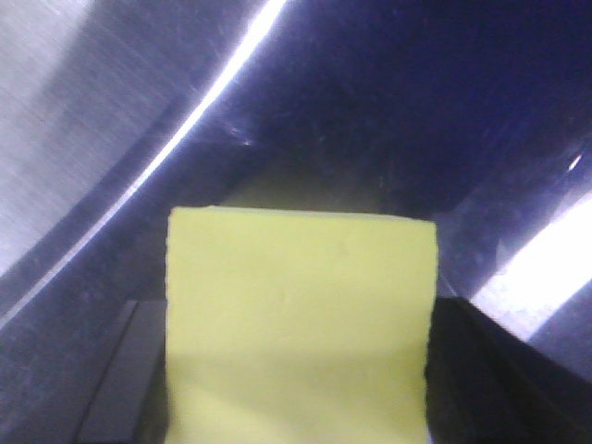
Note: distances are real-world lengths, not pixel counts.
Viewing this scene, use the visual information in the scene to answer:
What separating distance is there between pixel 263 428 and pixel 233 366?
14 millimetres

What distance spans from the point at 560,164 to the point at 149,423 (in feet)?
0.53

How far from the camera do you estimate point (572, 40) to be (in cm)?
16.6

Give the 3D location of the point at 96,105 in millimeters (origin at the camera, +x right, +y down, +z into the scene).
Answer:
(-69, -35, 160)

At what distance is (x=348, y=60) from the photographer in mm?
166

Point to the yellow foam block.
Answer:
[296, 314]

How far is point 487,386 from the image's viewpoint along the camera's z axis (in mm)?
78

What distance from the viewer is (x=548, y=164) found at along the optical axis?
170mm

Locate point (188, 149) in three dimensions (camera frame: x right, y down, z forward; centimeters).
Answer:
(-3.8, -2.0, 16.4)

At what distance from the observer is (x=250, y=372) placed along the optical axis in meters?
0.09

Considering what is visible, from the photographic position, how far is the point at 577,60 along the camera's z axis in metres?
0.17

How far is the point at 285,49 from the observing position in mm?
165

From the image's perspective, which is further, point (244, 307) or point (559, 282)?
point (559, 282)

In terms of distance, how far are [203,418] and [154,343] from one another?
1.8 centimetres

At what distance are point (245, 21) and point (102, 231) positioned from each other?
0.294 feet

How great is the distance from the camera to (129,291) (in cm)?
16.1

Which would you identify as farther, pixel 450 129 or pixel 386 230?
pixel 450 129
